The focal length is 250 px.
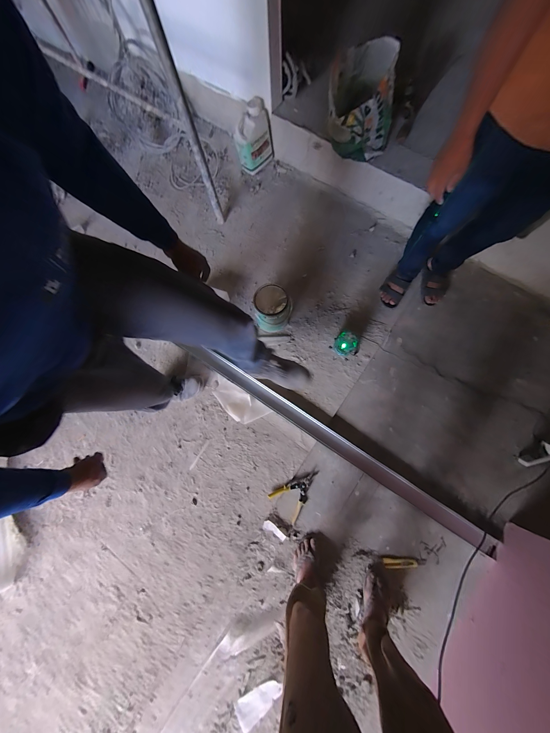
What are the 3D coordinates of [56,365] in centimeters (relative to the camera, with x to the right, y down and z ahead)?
(-34.1, -0.1, 39.3)

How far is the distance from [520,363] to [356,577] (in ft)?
4.130

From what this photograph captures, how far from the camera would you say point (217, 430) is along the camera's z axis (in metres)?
1.188

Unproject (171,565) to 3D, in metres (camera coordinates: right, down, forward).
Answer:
(-0.443, 0.850, 1.075)

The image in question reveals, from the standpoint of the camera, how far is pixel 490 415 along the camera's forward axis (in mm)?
1171

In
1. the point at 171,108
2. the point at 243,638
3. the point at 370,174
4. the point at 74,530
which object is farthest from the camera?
the point at 171,108

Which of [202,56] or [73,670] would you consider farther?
[202,56]

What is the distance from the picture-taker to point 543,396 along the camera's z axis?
49.05 inches

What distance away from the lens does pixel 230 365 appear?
1.239 meters

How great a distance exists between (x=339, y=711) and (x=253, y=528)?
2.069 feet

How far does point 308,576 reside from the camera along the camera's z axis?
1.002m

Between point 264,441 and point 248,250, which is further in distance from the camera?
point 248,250

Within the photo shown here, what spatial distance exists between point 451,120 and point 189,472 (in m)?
2.115

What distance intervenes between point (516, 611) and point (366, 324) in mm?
1220

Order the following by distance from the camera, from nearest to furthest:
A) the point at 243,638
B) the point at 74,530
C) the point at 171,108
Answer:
the point at 243,638 → the point at 74,530 → the point at 171,108

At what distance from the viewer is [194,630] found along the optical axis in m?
1.025

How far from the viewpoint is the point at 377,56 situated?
3.350 feet

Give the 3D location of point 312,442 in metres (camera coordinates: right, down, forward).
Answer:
(0.172, 0.348, 1.154)

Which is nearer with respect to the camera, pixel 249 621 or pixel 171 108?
pixel 249 621

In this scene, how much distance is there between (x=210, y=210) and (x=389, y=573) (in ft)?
6.438

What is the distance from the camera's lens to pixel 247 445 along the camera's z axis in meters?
1.164

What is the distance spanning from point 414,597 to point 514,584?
0.361 metres

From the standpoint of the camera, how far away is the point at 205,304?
561mm
